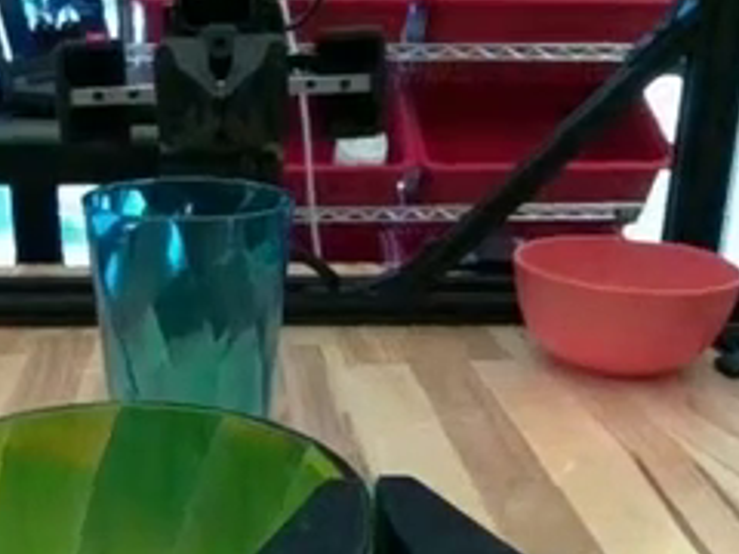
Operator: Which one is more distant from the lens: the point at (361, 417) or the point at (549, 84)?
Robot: the point at (549, 84)
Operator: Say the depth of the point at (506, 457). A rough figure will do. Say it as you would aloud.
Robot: fifty-five centimetres
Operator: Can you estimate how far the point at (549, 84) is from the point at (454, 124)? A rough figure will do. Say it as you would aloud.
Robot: twenty-nine centimetres
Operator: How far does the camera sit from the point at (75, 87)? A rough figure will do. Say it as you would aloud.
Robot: fifty-six centimetres
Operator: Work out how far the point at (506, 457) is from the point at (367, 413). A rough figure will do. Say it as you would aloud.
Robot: nine centimetres
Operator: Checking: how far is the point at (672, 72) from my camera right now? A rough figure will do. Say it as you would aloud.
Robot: eighty-five centimetres
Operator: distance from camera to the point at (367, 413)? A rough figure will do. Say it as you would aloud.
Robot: sixty centimetres
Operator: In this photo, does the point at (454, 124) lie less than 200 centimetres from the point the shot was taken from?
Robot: no
